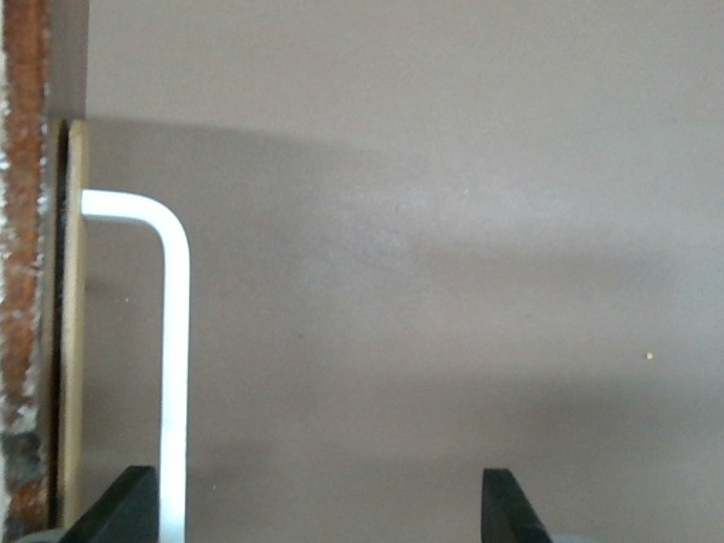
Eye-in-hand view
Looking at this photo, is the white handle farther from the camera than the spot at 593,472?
No.
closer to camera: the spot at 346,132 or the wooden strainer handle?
Not in the image.
